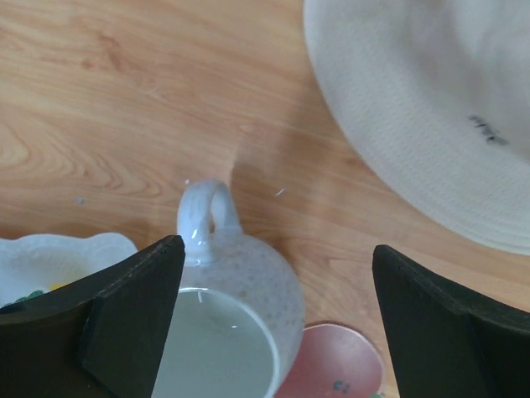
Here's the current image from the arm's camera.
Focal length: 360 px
| distance, fingertips to the white mug (centimeters) | 4.9 |
